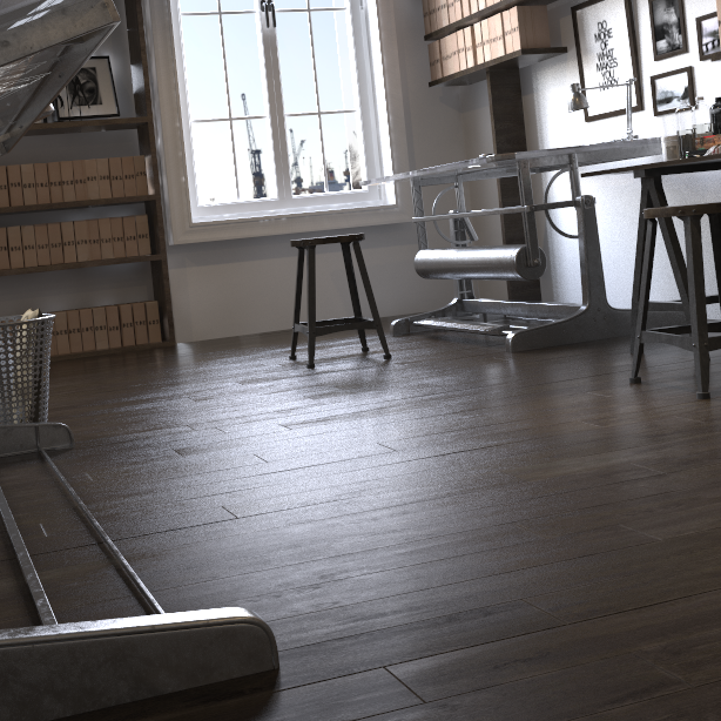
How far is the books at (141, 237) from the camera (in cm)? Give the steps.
Edge pixels: (141, 214), (144, 255)
Physical size ≈ 23.0 cm
Apparent size = √((144 - 141)² + (255 - 214)²) = 41 px
Focal length ≈ 1040 px
Distance = focal length · physical size / apparent size = 1040 · 23.0 / 41 = 583.4 cm
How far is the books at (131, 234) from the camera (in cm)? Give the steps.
Edge pixels: (128, 216), (131, 256)
Physical size ≈ 22.4 cm
Apparent size = √((131 - 128)² + (256 - 216)²) = 40 px
Distance = focal length · physical size / apparent size = 1040 · 22.4 / 40 = 582.4 cm
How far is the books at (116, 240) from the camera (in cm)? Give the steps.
Edge pixels: (116, 217), (119, 257)
Physical size ≈ 22.3 cm
Apparent size = √((119 - 116)² + (257 - 217)²) = 40 px
Distance = focal length · physical size / apparent size = 1040 · 22.3 / 40 = 579.8 cm
